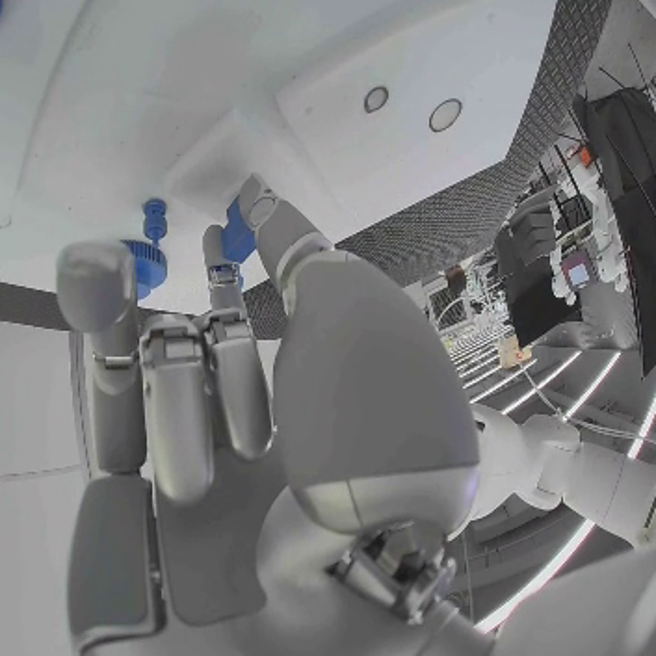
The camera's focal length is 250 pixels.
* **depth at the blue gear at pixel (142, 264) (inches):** 5
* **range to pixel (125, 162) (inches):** 3
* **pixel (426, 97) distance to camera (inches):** 4
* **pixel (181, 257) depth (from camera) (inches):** 7
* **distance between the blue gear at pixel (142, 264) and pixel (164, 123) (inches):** 4
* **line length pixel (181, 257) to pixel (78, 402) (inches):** 33
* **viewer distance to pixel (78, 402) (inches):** 22
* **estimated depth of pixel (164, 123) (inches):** 3
